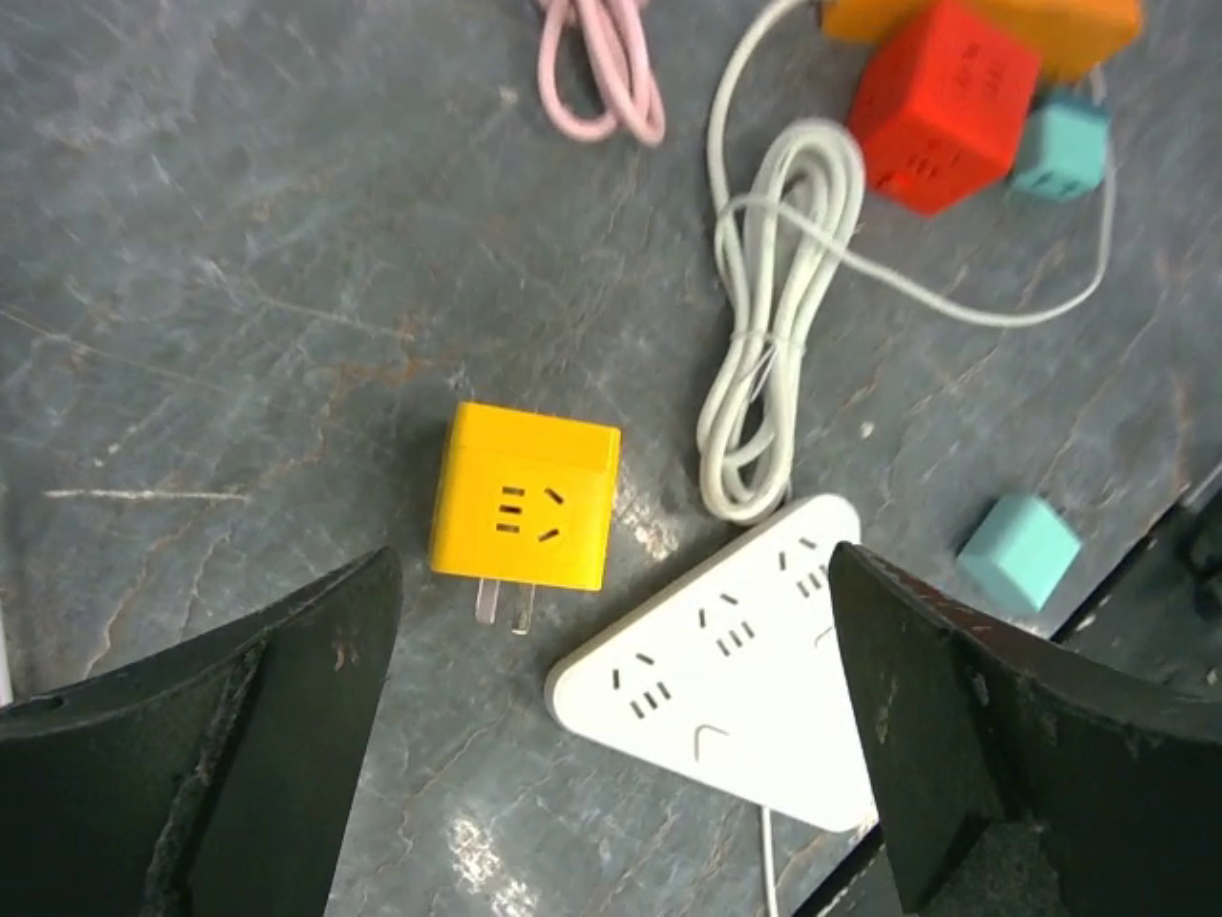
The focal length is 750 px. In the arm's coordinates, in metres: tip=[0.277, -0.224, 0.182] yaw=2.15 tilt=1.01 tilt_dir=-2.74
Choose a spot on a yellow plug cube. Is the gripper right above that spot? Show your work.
Yellow plug cube: at (527, 478)
Where the gripper would land: (532, 550)
Offset right in the image ≈ -0.002 m
Offset up in the image ≈ 0.025 m
Image right, in the arm's axes = (cos(yaw), sin(yaw)) = (cos(2.15), sin(2.15)) = (-0.547, 0.837)
Image up, in the arm's axes = (-sin(yaw), cos(yaw)) = (-0.837, -0.547)
Move = offset right × image right + offset up × image up = -0.002 × (-0.547, 0.837) + 0.025 × (-0.837, -0.547) = (-0.020, -0.015) m
New position = tip + move = (0.277, -0.224) + (-0.020, -0.015) = (0.257, -0.239) m
Length of the move = √((-0.020)² + (-0.015)²) = 0.025 m
Lined up (within 0.02 m)? 0.025 ≥ 0.02, so no
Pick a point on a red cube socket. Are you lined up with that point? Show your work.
Red cube socket: at (948, 85)
Where the gripper would land: (532, 550)
Offset right in the image ≈ 0.178 m
Offset up in the image ≈ 0.197 m
Image right, in the arm's axes = (cos(yaw), sin(yaw)) = (cos(2.15), sin(2.15)) = (-0.547, 0.837)
Image up, in the arm's axes = (-sin(yaw), cos(yaw)) = (-0.837, -0.547)
Move = offset right × image right + offset up × image up = 0.178 × (-0.547, 0.837) + 0.197 × (-0.837, -0.547) = (-0.262, 0.041) m
New position = tip + move = (0.277, -0.224) + (-0.262, 0.041) = (0.015, -0.183) m
Length of the move = √((-0.262)² + 0.041²) = 0.265 m
Lined up (within 0.02 m)? 0.265 ≥ 0.02, so no
